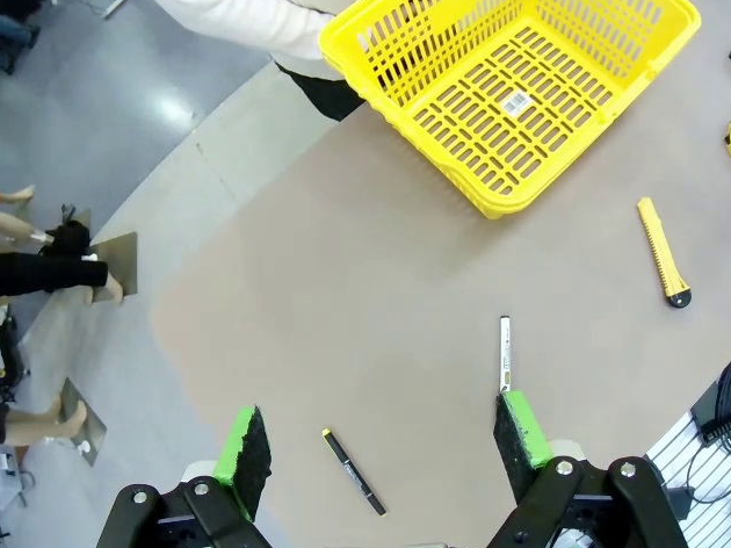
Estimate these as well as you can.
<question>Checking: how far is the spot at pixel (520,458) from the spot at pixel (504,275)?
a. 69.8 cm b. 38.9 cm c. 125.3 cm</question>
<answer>b. 38.9 cm</answer>
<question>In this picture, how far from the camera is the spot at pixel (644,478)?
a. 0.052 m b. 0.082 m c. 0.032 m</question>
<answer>b. 0.082 m</answer>
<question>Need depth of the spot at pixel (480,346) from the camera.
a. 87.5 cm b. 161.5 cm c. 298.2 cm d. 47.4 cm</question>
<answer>d. 47.4 cm</answer>
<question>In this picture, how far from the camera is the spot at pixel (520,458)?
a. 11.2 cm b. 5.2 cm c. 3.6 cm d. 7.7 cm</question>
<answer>a. 11.2 cm</answer>
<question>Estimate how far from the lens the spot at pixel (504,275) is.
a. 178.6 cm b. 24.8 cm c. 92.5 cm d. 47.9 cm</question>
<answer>d. 47.9 cm</answer>
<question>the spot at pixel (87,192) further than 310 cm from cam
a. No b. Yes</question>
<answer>a. No</answer>
